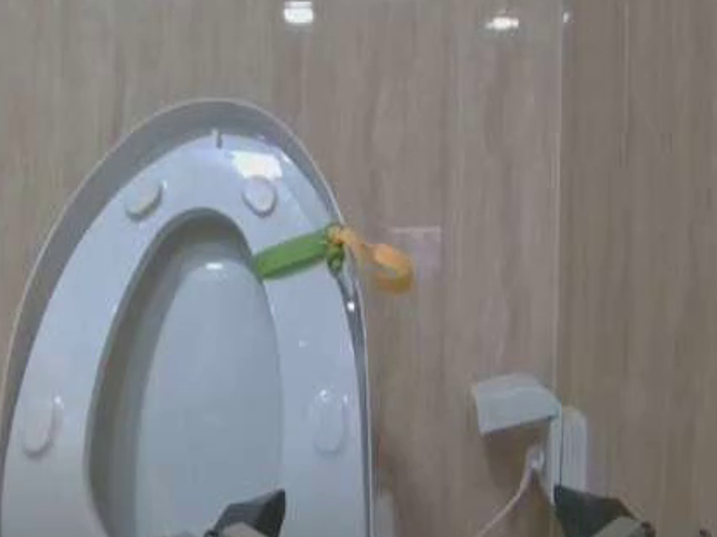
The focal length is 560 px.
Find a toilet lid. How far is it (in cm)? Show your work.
Location: (178, 387)
Opposite edges: (6, 389), (365, 371)
Apparent span = √((365 - 6)² + (389 - 371)²) = 359 px
True span ≈ 36.6 cm
Distance from the camera = focal length · true span / apparent span = 560 · 36.6 / 359 = 57.1 cm
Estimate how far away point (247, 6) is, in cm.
88.1
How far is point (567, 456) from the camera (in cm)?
79.8
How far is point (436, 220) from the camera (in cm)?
91.4
